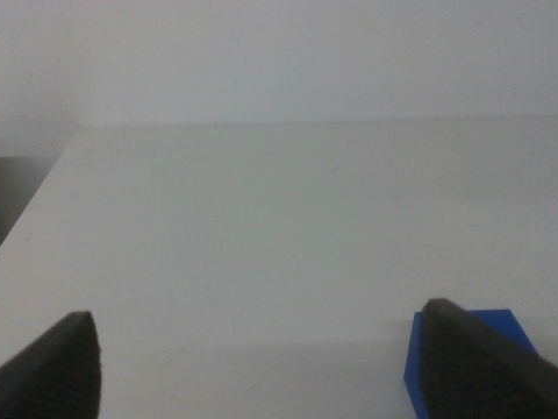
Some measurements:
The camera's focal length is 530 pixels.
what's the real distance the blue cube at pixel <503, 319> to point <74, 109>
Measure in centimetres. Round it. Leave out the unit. 52
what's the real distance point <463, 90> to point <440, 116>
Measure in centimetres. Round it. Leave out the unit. 4
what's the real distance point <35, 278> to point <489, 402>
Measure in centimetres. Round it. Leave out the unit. 37
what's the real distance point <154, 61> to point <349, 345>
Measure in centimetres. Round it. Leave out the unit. 40
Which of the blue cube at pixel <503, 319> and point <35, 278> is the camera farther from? point <35, 278>
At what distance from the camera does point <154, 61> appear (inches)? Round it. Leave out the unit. 23
